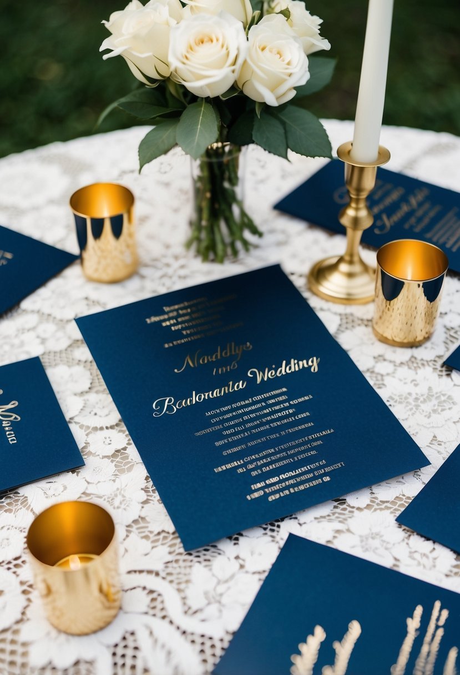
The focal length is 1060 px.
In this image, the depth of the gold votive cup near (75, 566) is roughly 0.572 metres.
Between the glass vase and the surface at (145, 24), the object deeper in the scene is the glass vase.
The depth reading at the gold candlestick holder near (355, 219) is 0.719 metres.
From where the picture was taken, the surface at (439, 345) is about 0.705 metres away.
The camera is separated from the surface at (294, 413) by 0.648 metres.
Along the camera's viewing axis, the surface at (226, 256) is 0.778 metres out.
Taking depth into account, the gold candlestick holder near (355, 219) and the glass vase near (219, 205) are 0.100 metres apart.
